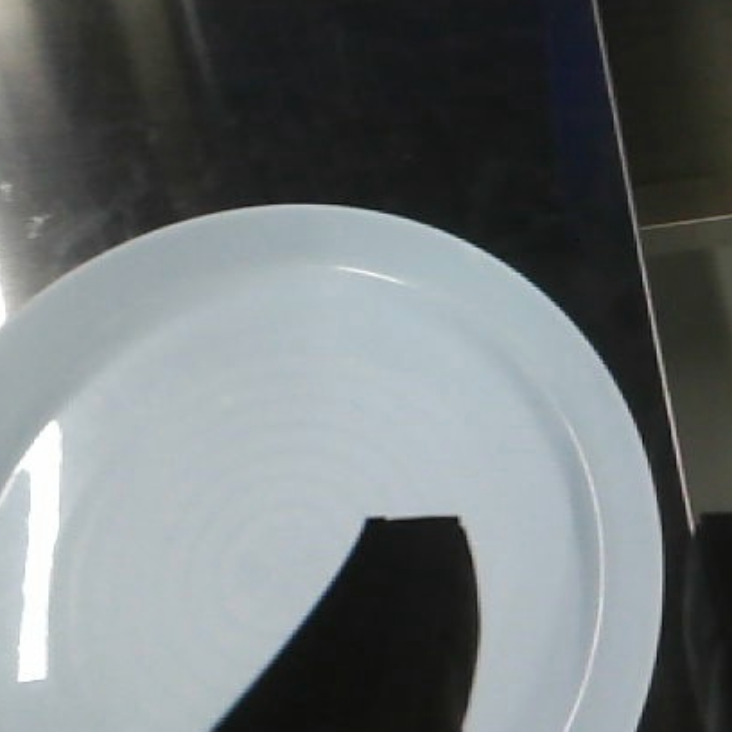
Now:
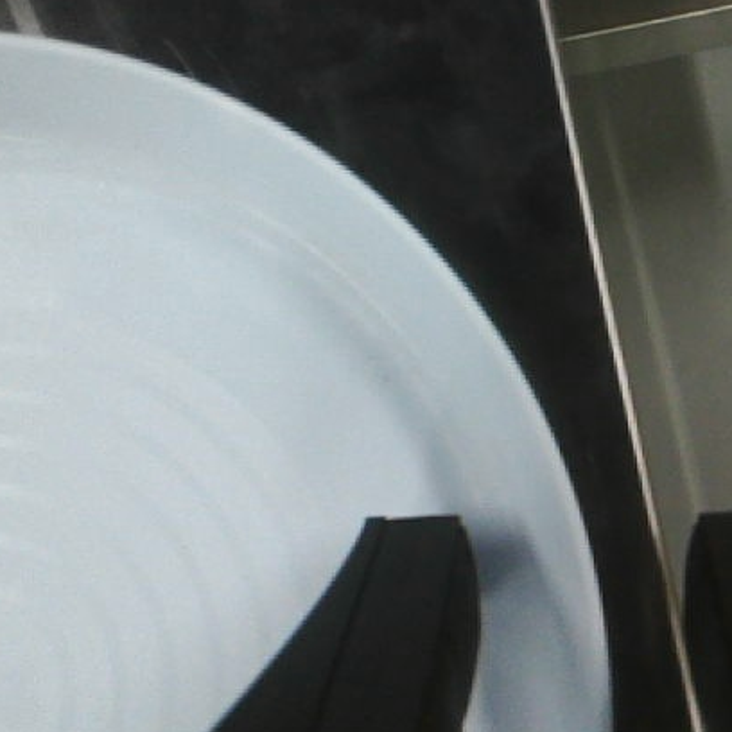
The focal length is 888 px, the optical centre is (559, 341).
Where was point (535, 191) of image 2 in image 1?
[623, 305]
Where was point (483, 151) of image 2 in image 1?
[595, 282]
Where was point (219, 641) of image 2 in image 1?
hidden
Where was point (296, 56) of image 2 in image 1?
[494, 228]
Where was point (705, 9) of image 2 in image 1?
[725, 213]
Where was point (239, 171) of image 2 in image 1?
[472, 284]
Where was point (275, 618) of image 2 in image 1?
hidden
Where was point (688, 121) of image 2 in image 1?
[709, 305]
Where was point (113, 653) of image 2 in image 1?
hidden
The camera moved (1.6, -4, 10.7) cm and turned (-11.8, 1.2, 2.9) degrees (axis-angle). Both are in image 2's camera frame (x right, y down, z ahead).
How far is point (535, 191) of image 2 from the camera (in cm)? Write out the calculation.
In image 1: (623, 305)
Lens distortion: small
Without the rotation = (623, 305) rotated by (11.8, -1.2, -2.9) degrees = (599, 115)
Parallax in y = 115 - 191 = -76 px
Pixels from centre = 115 - 341 = -226 px
Depth = (focal length * move down - pixels from centre * move ahead) / parallax = (888 * (-4) - (-226) * 10.7) / (-76) = (-3552 - (-2418.2)) / (-76) = -1133.8 / (-76) = 14.9 cm
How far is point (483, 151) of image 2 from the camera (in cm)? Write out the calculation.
In image 1: (595, 282)
Lens distortion: small
Without the rotation = (595, 282) rotated by (11.8, -1.2, -2.9) degrees = (569, 92)
Parallax in x = 569 - 483 = 86 px
Pixels from centre = 569 - 559 = 10 px
Depth = (focal length * move right - pixels from centre * move ahead) / parallax = (888 * 1.6 - 10 * 10.7) / 86 = (1420.8 - 107) / 86 = 1313.8 / 86 = 15.3 cm
